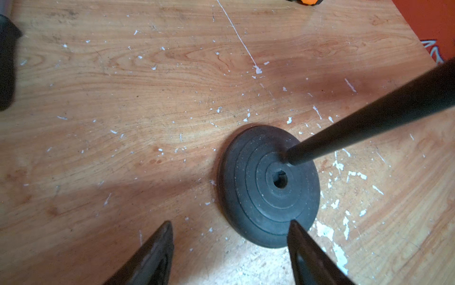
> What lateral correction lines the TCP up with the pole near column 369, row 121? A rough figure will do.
About 7 cm to the right.
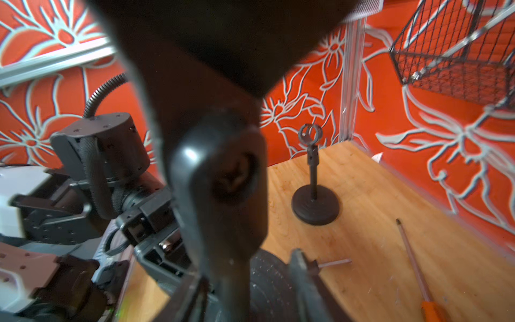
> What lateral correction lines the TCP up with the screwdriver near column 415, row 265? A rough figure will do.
About 29 cm to the right.
